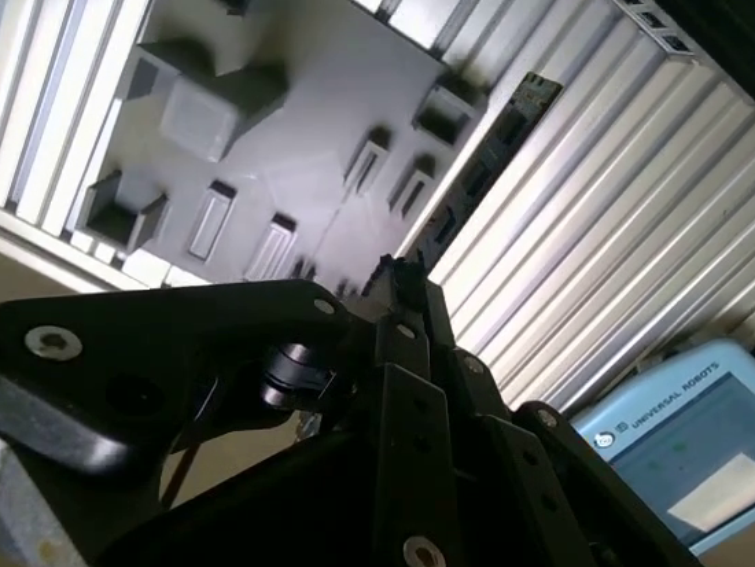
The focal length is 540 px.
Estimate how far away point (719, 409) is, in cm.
43.1
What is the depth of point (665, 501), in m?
0.49
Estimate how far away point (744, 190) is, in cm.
38.0
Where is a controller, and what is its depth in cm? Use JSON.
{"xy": [709, 448], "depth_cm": 45.4}
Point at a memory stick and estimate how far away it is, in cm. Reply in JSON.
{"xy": [490, 147], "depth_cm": 15.4}
